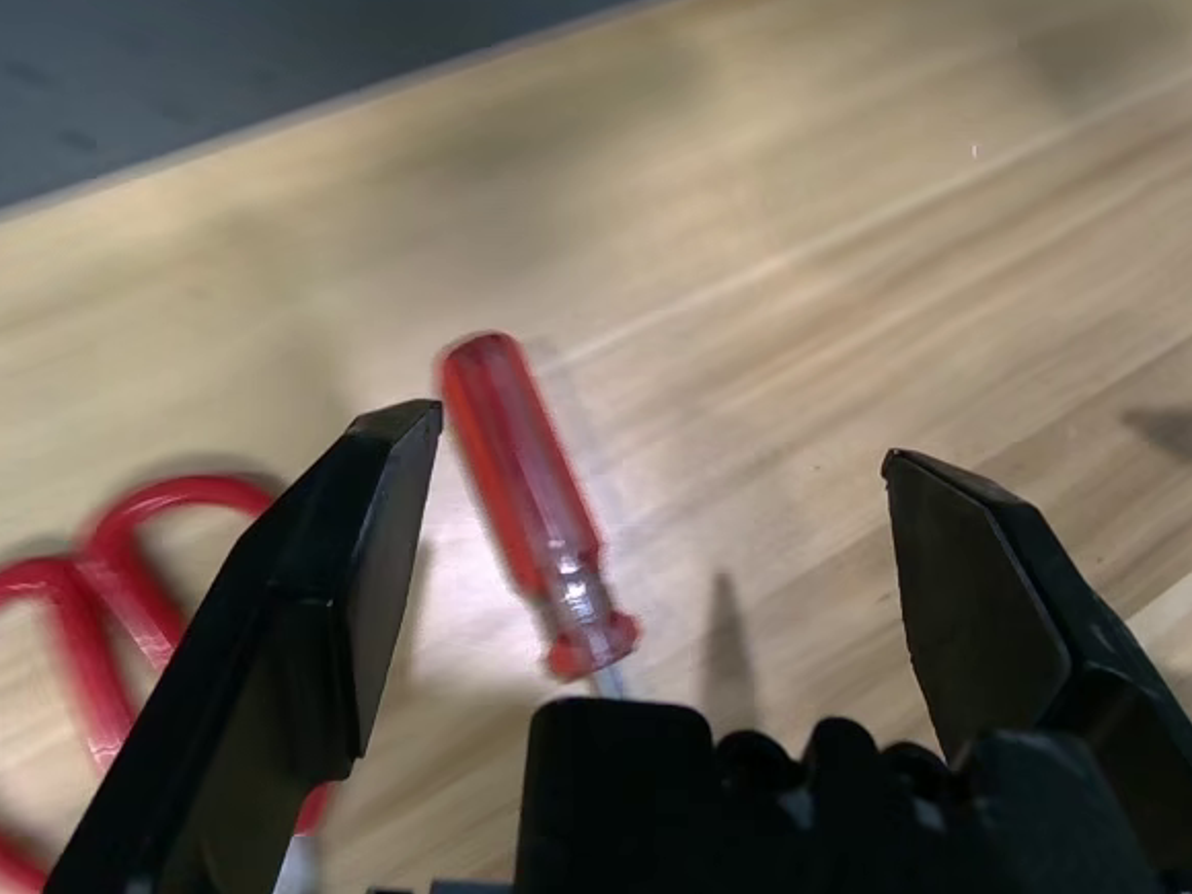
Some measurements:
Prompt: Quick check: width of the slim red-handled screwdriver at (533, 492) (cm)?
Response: 2.4 centimeters.

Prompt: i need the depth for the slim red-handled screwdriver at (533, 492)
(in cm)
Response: 19.0 centimeters.

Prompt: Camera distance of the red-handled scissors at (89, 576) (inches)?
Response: 7.2 inches.

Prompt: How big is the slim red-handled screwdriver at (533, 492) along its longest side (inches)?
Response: 3.4 inches.

